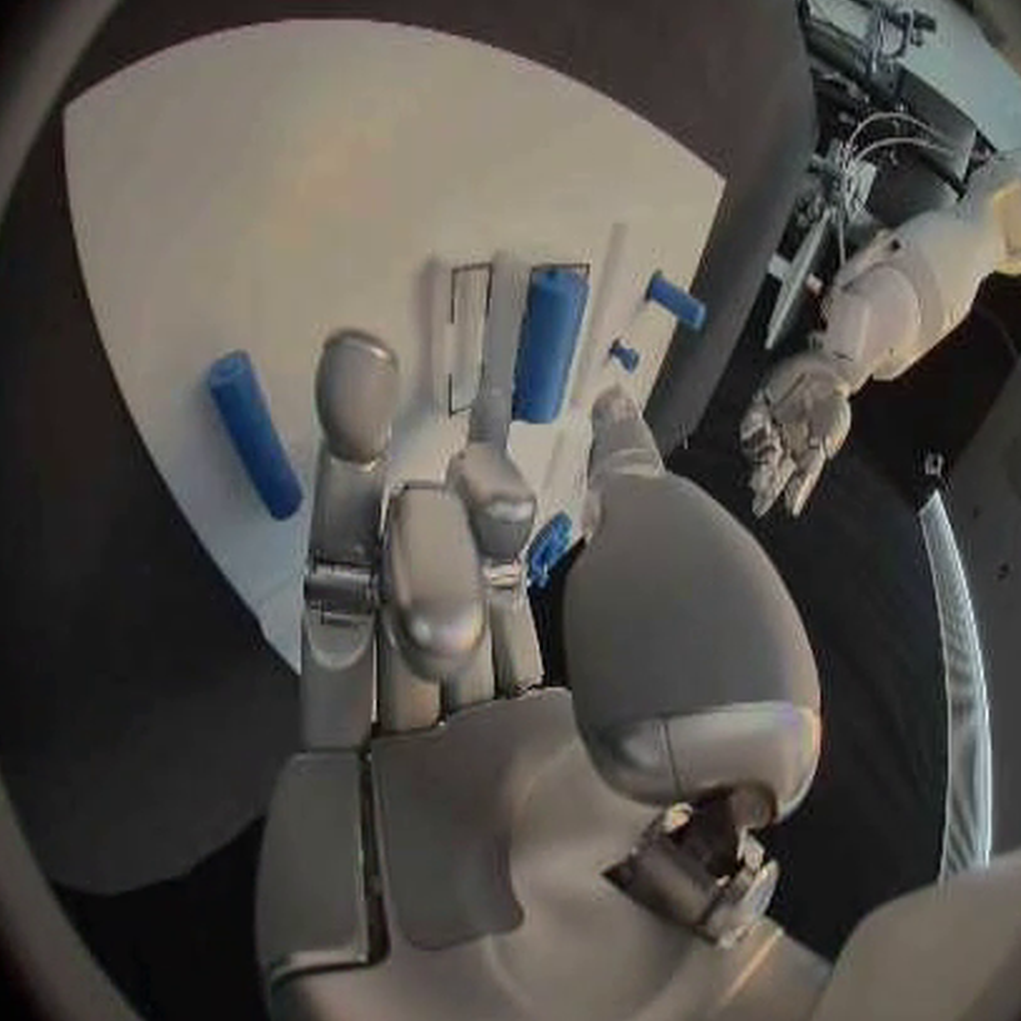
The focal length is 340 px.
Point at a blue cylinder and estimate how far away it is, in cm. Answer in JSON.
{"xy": [558, 297], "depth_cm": 13.4}
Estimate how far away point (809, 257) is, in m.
1.00
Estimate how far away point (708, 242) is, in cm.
27.2
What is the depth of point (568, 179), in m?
0.13
